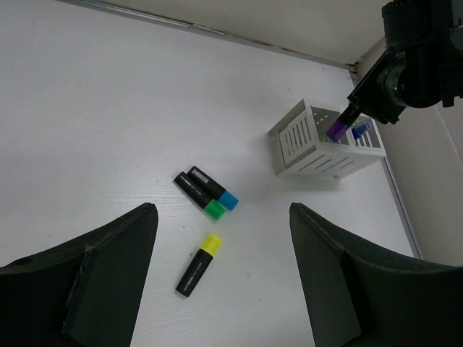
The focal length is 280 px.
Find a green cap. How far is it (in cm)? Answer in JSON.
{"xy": [214, 210], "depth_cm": 49.3}
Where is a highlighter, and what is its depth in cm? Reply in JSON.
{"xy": [203, 258], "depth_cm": 45.4}
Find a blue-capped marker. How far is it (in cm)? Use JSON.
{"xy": [213, 188], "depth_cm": 50.6}
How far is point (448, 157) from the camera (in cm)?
69.0
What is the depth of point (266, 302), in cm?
48.8
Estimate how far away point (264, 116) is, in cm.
64.5
